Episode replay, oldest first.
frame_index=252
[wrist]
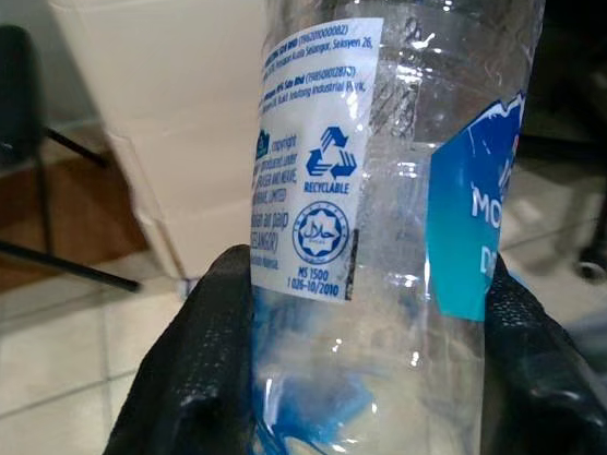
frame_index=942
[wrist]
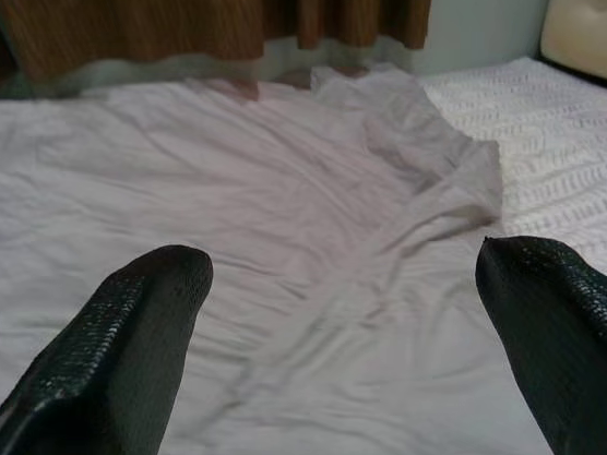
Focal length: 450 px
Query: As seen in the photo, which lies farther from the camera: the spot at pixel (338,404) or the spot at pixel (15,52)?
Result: spot at pixel (15,52)
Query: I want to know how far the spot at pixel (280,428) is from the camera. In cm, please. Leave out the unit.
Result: 31.5
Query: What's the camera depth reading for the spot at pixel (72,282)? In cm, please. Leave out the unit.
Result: 51.9
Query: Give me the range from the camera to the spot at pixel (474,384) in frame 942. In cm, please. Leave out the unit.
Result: 34.2
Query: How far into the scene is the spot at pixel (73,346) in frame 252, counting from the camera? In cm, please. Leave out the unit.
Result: 84.2
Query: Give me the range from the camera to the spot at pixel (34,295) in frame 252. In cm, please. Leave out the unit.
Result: 91.0
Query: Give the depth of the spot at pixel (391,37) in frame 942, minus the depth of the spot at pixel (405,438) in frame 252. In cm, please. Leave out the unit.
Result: 97.5
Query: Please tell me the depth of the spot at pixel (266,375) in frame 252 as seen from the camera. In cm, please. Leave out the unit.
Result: 6.6
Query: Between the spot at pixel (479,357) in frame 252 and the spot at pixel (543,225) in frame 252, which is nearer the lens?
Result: spot at pixel (479,357) in frame 252
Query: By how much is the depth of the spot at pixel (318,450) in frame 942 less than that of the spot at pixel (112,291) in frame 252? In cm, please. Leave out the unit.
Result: 60.4
